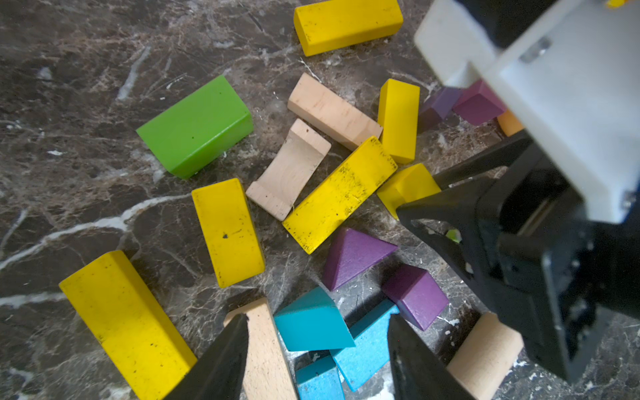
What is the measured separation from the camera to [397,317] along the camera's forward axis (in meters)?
0.090

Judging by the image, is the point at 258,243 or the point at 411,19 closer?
the point at 258,243

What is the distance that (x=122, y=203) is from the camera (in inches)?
5.93

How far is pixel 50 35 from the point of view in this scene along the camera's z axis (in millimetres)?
150

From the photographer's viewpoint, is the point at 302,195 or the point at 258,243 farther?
the point at 302,195

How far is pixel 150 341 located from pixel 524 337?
19.1 cm

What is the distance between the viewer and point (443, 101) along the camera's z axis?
178 millimetres

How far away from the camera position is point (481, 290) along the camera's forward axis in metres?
0.112

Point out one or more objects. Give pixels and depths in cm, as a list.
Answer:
- purple triangle (354, 256): 15.1 cm
- scuffed long bar (340, 194): 16.1 cm
- teal wedge (312, 326): 14.7 cm
- pale wooden block (332, 110): 17.3 cm
- plain wooden bar (267, 349): 14.9 cm
- yellow building blocks (227, 231): 13.6 cm

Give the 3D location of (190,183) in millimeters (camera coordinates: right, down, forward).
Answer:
(-91, -10, 161)

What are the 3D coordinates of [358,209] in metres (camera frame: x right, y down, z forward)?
(0.034, 0.008, 0.187)

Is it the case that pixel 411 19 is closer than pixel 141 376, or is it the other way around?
pixel 141 376

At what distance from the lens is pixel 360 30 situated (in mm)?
183

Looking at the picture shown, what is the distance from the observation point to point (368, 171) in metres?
0.163

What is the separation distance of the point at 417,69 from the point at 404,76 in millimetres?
15

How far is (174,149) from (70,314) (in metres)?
0.118

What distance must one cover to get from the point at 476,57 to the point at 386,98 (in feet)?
0.366

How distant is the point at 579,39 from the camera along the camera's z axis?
0.216 ft
